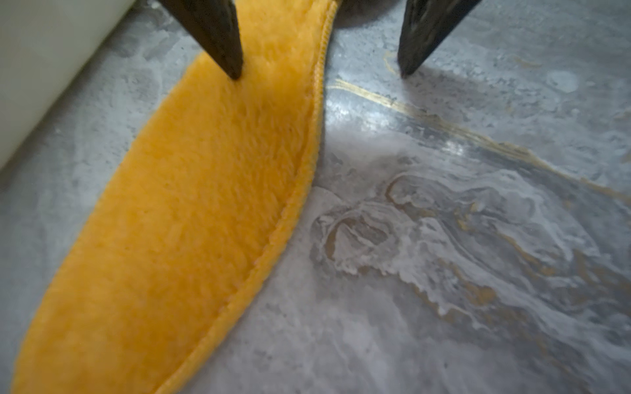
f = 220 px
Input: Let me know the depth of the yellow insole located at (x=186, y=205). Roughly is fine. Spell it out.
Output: Seventy-nine millimetres.
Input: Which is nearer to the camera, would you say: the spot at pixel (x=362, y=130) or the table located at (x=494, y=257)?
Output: The table located at (x=494, y=257).
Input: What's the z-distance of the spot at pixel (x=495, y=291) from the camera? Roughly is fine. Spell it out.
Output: Sixty-two millimetres.
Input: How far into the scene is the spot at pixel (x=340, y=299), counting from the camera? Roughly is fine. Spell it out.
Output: Sixty-seven millimetres.
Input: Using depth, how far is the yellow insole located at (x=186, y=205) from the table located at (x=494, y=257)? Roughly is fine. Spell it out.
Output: One hundred one millimetres.
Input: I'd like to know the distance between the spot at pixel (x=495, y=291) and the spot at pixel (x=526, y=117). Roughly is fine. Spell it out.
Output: Sixty millimetres.
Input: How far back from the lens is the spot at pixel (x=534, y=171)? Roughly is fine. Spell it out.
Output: Seventy-three millimetres.
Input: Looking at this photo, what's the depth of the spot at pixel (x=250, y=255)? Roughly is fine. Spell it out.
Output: Seventy-two millimetres.
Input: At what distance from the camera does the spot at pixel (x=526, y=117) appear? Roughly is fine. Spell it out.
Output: Eighty millimetres.
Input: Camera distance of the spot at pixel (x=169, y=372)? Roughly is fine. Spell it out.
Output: Sixty-three millimetres.
